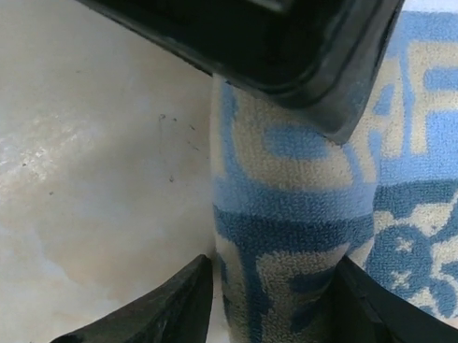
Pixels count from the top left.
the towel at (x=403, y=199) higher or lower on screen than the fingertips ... Higher.
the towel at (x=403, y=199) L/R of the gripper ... Right.
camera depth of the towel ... 15 centimetres.
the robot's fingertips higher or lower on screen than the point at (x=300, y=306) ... Higher.
